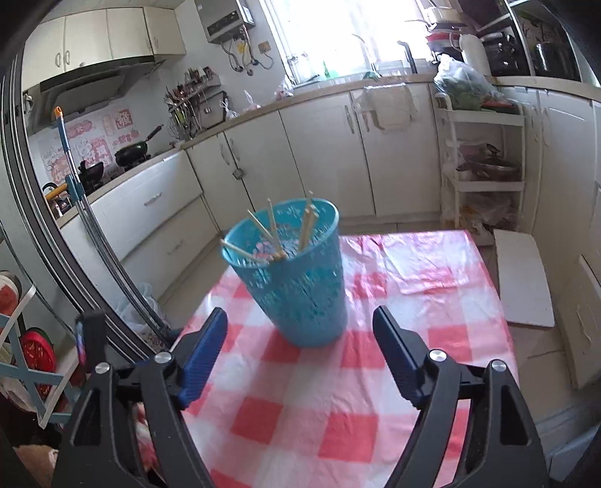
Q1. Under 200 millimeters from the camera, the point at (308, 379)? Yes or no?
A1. No

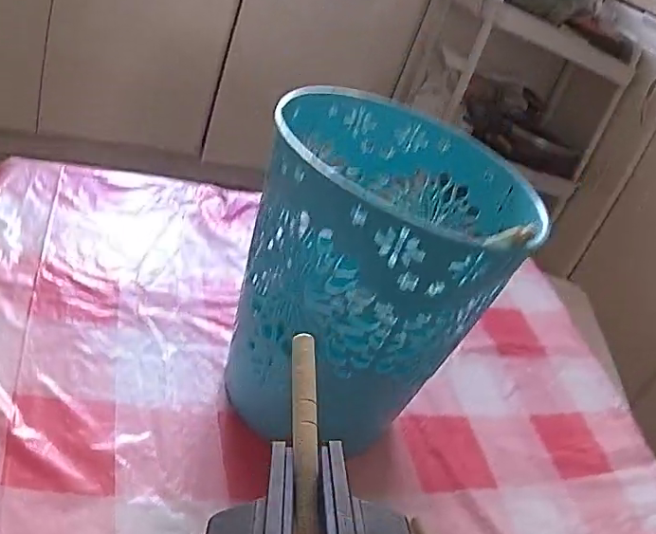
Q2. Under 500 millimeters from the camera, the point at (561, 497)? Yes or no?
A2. Yes

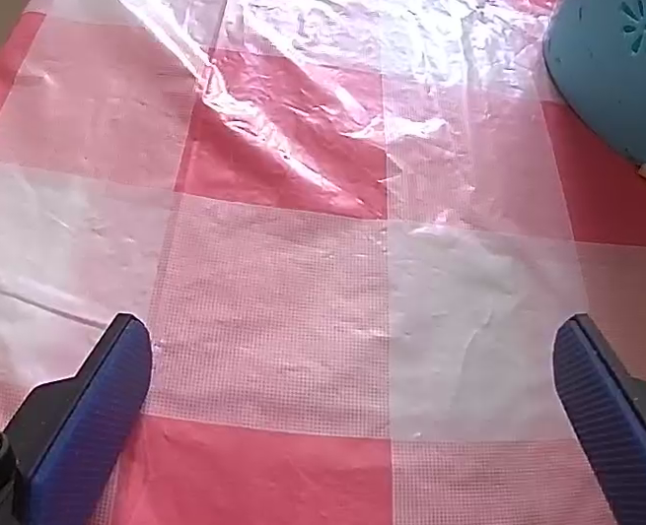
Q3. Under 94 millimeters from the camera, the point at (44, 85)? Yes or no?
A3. No

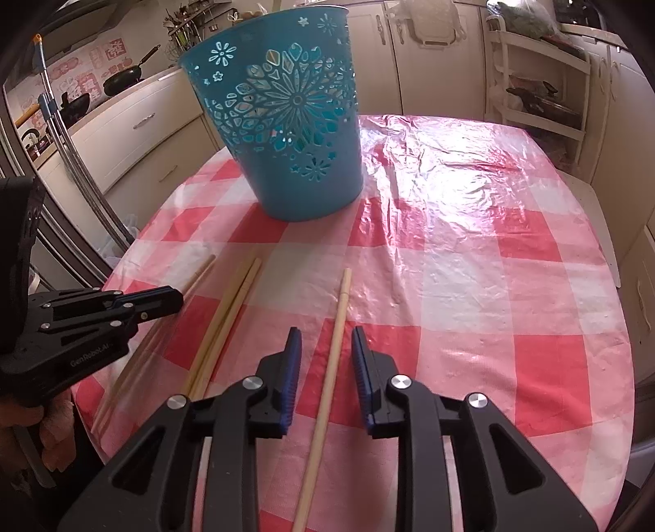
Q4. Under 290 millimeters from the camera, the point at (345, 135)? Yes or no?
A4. Yes

